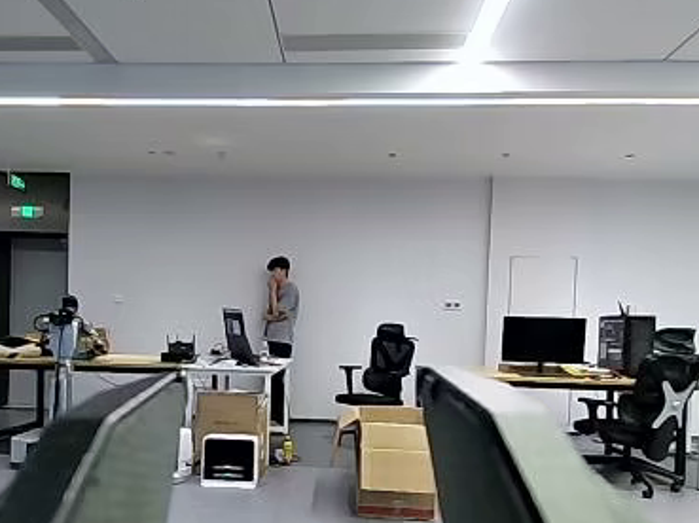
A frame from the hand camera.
Input: how far away is the surface at [476, 436] from the camera in this shot
Options: 15.1 cm | 7.4 cm | 10.6 cm | 5.2 cm
Output: 7.4 cm
Input: how far away is the surface at [143, 389] from the camera in this shot
Options: 8.3 cm | 5.9 cm
Output: 8.3 cm
Input: how far away is the surface at [448, 468] from the camera in this shot
Options: 3.0 cm | 5.1 cm | 8.5 cm
Output: 8.5 cm
Input: how far away is the surface at [141, 518] from the camera in this shot
Options: 7.5 cm | 14.3 cm
Output: 7.5 cm
